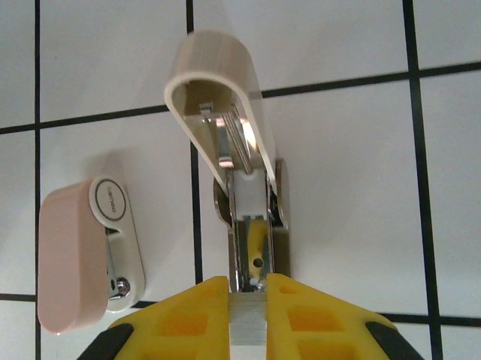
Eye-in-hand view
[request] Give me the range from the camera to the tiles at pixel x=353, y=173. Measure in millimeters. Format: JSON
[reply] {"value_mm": 128}
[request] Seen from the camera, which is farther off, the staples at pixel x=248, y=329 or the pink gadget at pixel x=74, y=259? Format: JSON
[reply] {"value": "pink gadget"}
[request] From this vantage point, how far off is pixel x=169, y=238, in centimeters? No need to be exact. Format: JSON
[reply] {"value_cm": 15}
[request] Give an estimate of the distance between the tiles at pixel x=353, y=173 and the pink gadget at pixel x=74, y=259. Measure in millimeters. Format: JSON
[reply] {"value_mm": 121}
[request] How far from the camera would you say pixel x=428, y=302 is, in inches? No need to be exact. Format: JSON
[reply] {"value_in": 5}
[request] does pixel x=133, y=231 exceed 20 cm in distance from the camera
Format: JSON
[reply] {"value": false}
